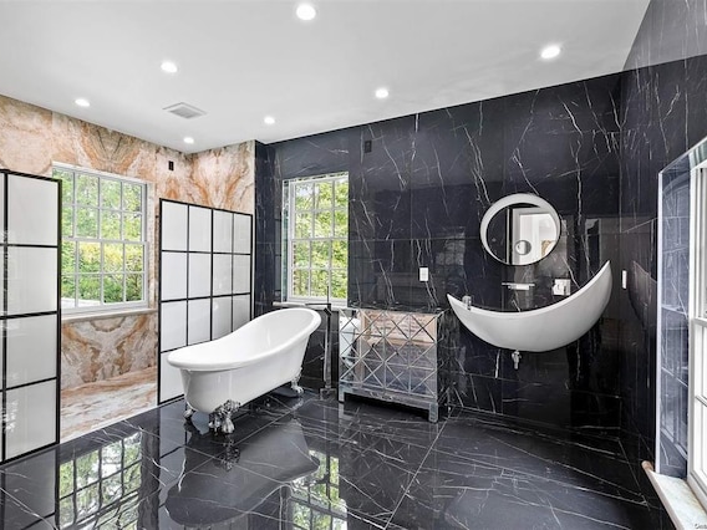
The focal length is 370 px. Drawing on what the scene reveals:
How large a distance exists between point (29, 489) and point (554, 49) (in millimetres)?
4304

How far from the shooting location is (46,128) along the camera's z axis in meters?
3.49

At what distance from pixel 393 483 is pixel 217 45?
10.0 feet

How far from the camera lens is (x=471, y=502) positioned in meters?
2.12

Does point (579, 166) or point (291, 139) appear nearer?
point (579, 166)

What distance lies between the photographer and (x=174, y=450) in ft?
8.54

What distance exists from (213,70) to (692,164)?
299 centimetres

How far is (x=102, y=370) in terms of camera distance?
4.04 m

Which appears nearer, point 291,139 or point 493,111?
point 493,111

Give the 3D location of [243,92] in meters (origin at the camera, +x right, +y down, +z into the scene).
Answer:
(-0.96, -1.49, 3.20)

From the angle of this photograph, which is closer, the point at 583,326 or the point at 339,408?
the point at 583,326

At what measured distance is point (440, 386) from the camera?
327 cm

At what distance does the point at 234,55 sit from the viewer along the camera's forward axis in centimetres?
263

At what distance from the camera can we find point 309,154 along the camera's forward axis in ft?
14.0

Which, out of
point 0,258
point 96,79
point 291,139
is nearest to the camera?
point 0,258

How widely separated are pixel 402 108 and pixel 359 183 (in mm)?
838

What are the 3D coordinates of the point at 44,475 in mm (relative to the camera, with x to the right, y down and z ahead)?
(-1929, 1314, 2260)

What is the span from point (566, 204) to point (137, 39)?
3.36m

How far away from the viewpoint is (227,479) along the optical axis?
2269 mm

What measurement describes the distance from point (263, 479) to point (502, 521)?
53.4 inches

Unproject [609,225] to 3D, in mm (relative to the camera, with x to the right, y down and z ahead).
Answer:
(1957, -301, 2950)

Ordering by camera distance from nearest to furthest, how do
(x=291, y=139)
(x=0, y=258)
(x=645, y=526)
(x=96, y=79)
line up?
1. (x=645, y=526)
2. (x=0, y=258)
3. (x=96, y=79)
4. (x=291, y=139)

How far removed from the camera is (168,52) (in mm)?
2566
